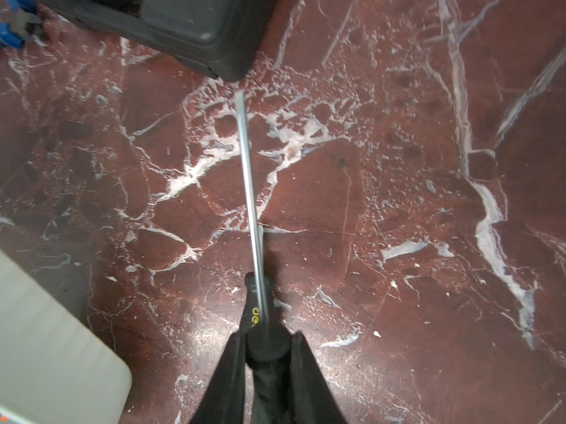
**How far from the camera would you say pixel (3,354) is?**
Depth: 135 mm.

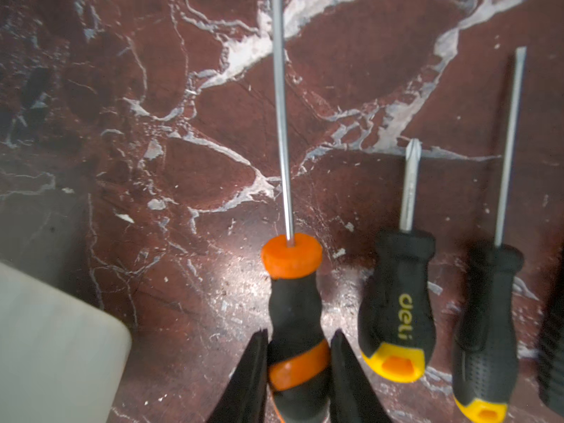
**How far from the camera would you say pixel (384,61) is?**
Depth: 108 mm.

